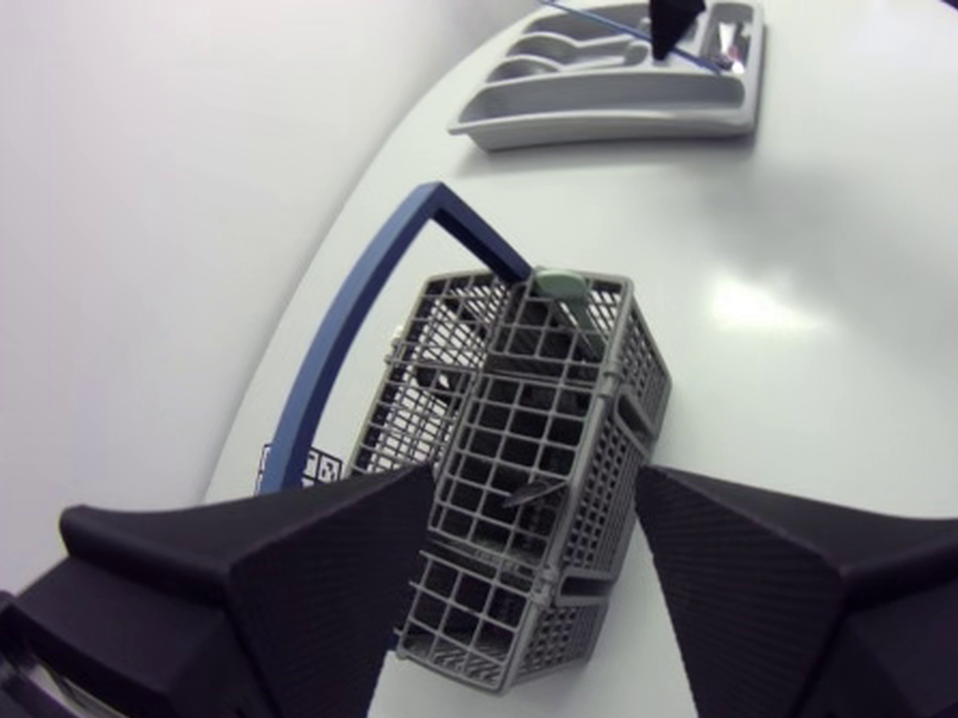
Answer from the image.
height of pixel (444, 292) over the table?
about 121 millimetres
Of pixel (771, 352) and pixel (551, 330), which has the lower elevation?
pixel (771, 352)
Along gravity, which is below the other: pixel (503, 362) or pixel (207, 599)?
pixel (503, 362)
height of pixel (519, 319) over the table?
about 124 millimetres
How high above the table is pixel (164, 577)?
about 298 millimetres
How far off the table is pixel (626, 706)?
about 0 millimetres
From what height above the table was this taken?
about 322 millimetres
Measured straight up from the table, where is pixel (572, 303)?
about 118 millimetres
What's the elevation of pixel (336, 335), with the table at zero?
about 217 millimetres
